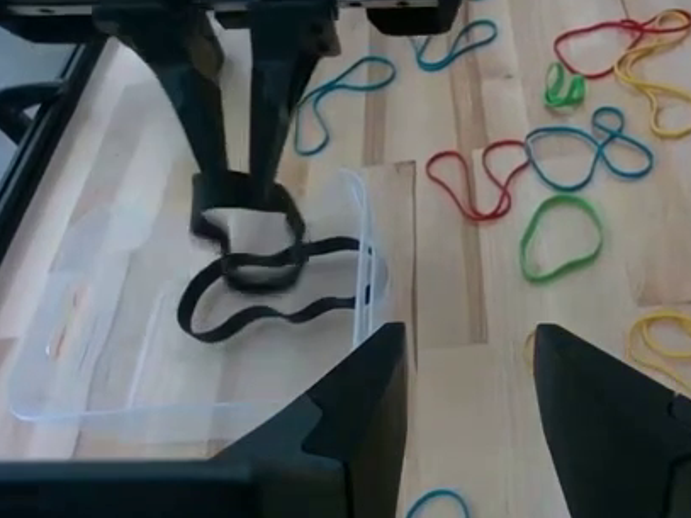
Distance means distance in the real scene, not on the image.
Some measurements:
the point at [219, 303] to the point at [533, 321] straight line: 21.5 cm
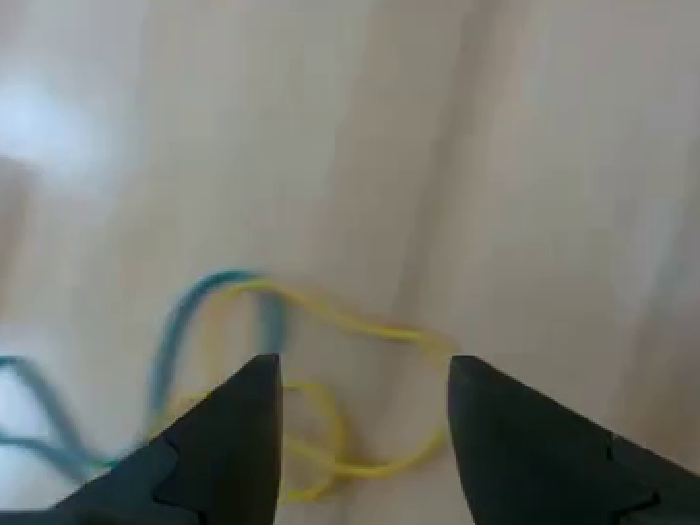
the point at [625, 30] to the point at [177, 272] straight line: 13.7 cm
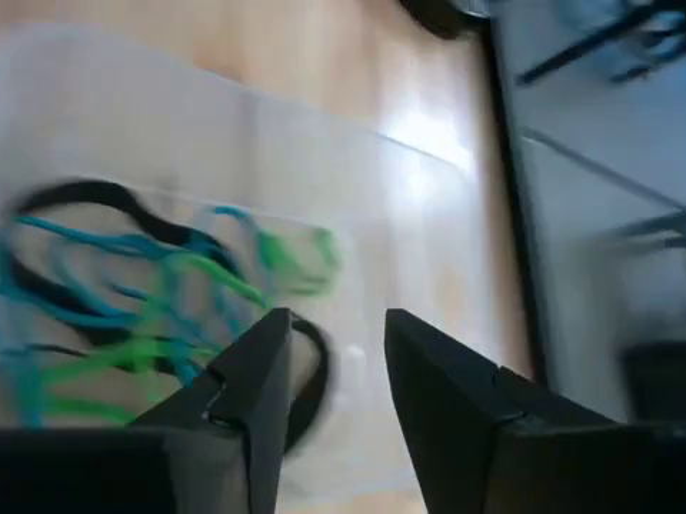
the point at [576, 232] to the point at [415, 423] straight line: 256.2 cm
